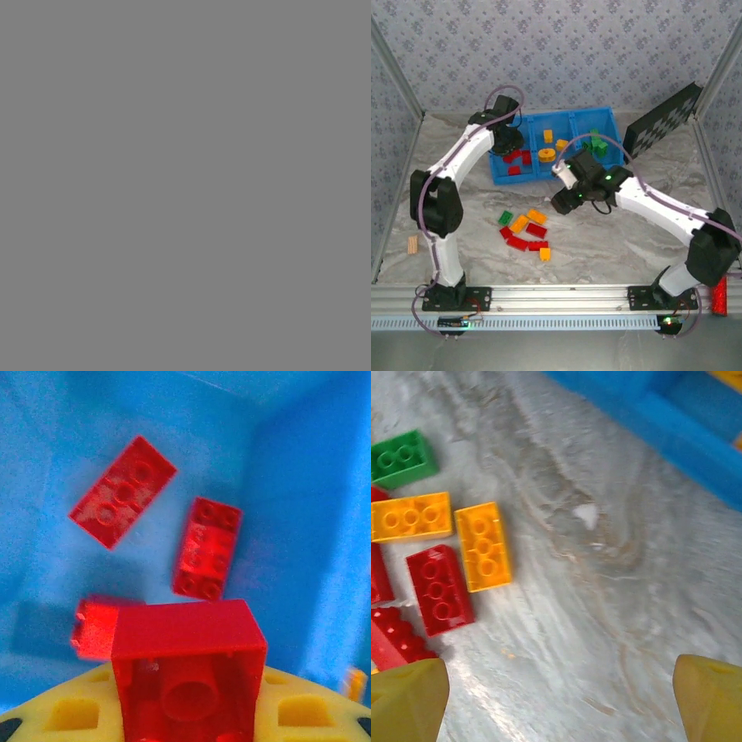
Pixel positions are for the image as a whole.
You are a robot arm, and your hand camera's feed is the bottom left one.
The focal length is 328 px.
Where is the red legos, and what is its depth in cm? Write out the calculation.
Position in the image: (207, 549)
Edges: (181, 543), (231, 557)
Size in pixels = √((231 - 181)² + (557 - 543)²) = 52 px
Physical size ≈ 3.4 cm
Distance from the camera = focal length × physical size / size in pixels = 328 × 3.4 / 52 = 21.4 cm
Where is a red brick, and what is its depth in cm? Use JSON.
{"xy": [191, 645], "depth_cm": 6.1}
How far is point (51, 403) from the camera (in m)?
0.184
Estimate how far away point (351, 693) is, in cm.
24.2
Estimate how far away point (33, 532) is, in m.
0.199
